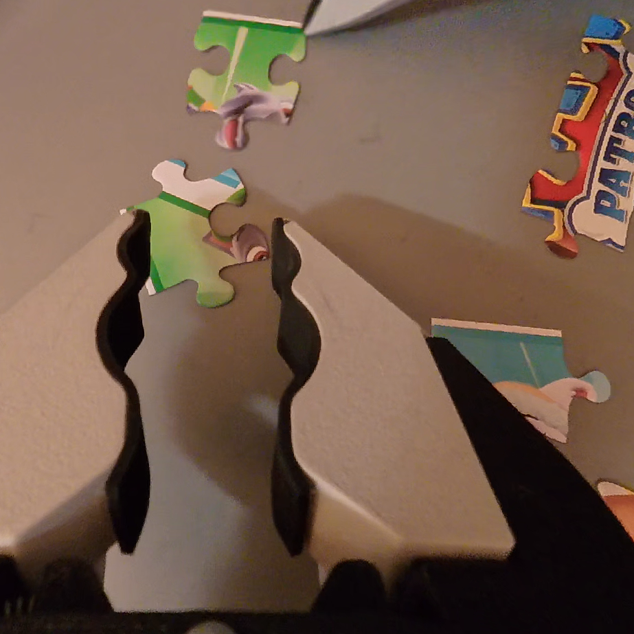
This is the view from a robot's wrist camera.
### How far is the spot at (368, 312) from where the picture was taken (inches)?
4.1 in

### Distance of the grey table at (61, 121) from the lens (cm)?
16.9 cm

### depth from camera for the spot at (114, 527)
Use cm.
6.9 cm

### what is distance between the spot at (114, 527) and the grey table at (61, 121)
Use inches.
5.8 in

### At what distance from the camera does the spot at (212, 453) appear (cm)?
16.1 cm

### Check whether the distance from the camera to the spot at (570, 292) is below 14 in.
Yes

